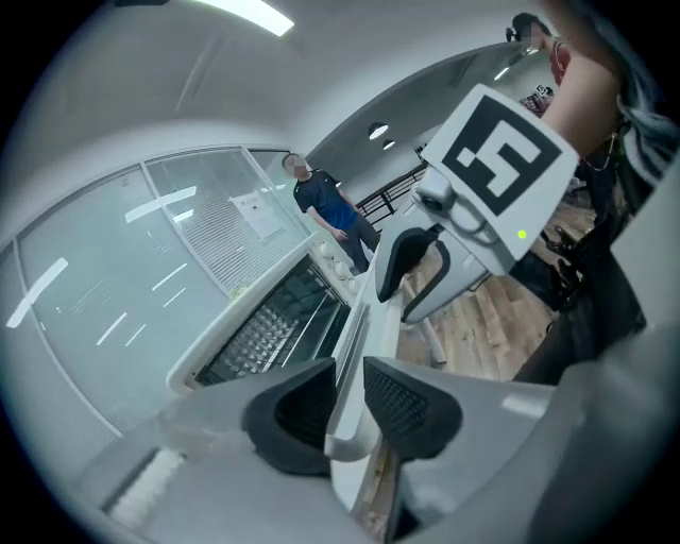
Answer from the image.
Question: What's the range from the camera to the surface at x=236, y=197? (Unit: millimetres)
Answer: Around 1155 millimetres.

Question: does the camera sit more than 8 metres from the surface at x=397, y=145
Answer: Nope.

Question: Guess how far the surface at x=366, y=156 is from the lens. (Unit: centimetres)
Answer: Around 406.9 centimetres.

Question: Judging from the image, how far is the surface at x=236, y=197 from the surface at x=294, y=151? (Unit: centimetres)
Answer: Around 154.2 centimetres.

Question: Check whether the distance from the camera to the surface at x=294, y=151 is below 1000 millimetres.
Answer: Nope.

